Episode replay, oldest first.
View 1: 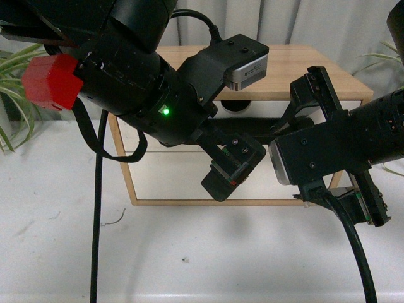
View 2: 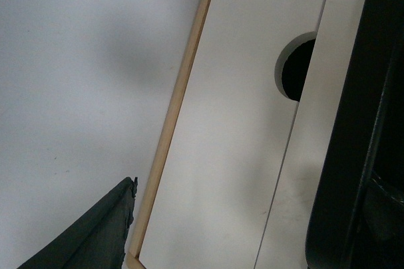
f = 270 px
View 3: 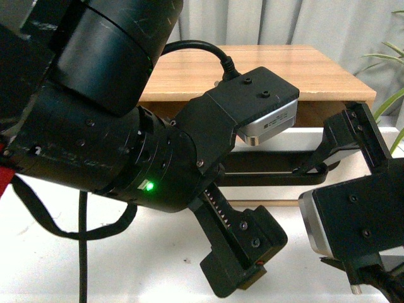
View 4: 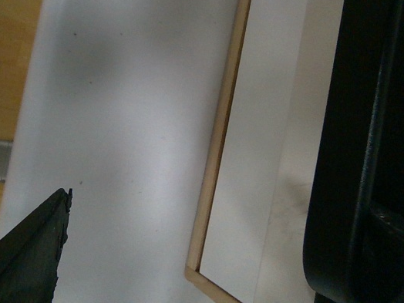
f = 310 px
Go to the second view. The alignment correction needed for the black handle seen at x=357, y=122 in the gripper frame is 4 cm to the right and 3 cm up.
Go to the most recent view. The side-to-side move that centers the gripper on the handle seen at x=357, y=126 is 4 cm to the right.
